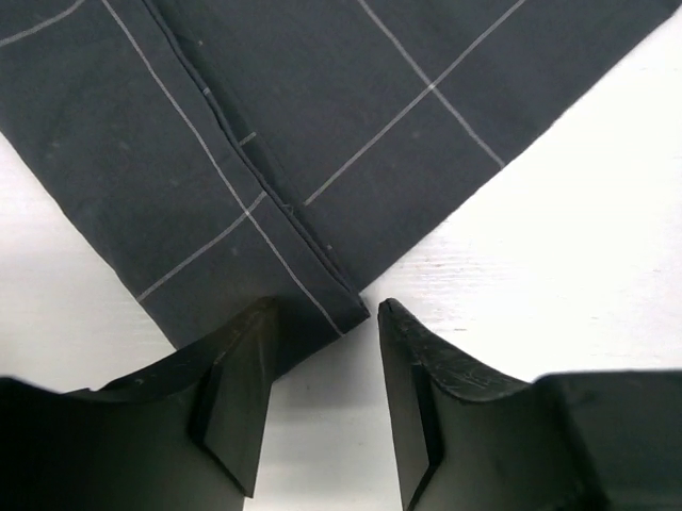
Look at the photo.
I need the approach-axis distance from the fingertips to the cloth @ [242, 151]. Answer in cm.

Still 4.5cm.

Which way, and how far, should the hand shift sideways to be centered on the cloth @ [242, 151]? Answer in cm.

From here, 3.1cm to the left.

